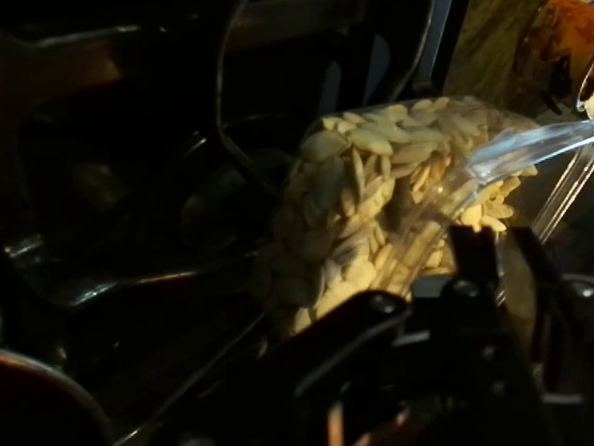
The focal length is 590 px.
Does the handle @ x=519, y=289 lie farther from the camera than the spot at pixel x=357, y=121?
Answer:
No.
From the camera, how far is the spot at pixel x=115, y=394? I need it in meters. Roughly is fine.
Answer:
0.29
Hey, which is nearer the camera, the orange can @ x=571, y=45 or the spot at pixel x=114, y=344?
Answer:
spot at pixel x=114, y=344
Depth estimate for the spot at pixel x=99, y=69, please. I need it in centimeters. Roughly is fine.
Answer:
18
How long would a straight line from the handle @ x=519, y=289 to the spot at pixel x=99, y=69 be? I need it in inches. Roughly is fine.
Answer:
5
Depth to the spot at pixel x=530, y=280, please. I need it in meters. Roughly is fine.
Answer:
0.13
